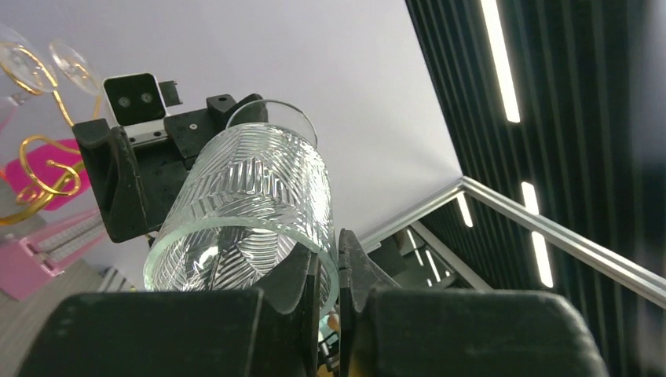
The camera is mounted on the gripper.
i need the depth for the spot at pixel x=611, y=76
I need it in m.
That's 1.532 metres.

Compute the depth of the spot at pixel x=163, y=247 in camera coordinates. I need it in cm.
Around 11.1 centimetres.

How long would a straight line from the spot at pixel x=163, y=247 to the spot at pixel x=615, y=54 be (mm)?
My estimate is 1985 millimetres.

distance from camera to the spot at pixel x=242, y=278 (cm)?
The camera is 14.6 centimetres from the spot at pixel x=242, y=278.

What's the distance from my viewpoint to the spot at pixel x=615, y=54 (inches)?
I'd estimate 58.3 inches.

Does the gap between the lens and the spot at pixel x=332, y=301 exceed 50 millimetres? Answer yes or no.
Yes.

